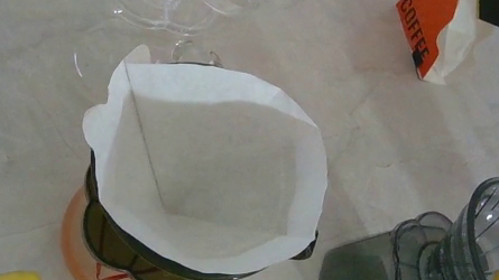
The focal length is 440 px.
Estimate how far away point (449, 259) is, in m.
0.28
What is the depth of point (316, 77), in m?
0.50
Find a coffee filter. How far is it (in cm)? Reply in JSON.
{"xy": [204, 166], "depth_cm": 23.8}
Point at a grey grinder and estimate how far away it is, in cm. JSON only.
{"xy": [449, 261], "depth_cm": 27.7}
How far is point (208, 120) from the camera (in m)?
0.21
